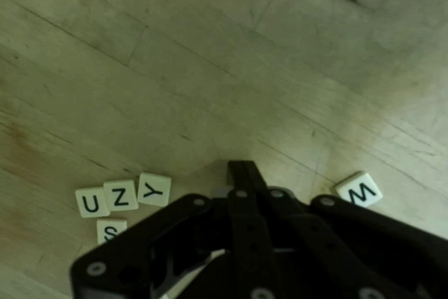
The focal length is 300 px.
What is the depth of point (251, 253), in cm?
8.5
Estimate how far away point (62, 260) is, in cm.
20.8
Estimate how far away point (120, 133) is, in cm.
17.7
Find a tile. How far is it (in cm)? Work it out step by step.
Pixel: (89, 196)
Endpoints: (78, 206), (105, 199)
Apparent span = √((105 - 78)² + (206 - 199)²) = 28 px
True span ≈ 1.8 cm
Depth = focal length × true span / apparent span = 300 × 1.8 / 28 = 19.3 cm
